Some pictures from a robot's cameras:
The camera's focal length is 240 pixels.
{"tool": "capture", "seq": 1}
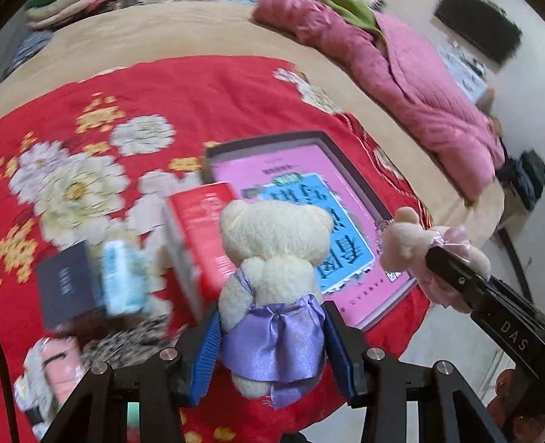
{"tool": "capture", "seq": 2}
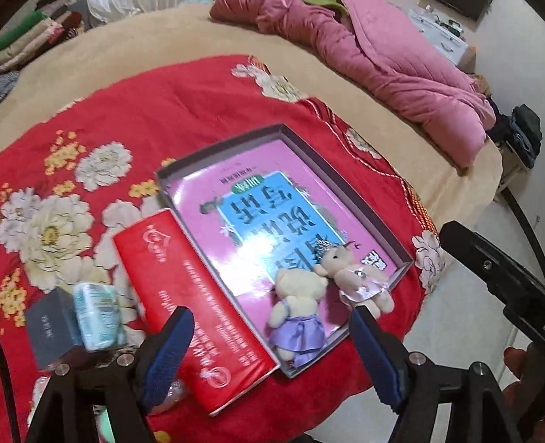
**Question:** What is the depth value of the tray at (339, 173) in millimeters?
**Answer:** Roughly 347 mm

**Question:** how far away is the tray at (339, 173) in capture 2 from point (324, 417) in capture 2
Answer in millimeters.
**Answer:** Roughly 342 mm

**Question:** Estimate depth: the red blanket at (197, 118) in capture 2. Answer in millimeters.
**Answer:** Roughly 412 mm

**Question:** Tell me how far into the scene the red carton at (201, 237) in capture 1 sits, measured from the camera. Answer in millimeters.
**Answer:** Roughly 195 mm

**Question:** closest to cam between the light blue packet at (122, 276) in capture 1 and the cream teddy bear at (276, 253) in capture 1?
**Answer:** The cream teddy bear

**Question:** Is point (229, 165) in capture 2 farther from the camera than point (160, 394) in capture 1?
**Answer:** Yep

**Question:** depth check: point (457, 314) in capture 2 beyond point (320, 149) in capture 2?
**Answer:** Yep

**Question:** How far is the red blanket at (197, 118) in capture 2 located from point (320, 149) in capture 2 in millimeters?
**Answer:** Roughly 233 mm

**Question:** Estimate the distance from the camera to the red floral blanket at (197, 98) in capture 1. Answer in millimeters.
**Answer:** Roughly 424 mm

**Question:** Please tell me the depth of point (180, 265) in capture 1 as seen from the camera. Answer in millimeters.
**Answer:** Roughly 204 mm

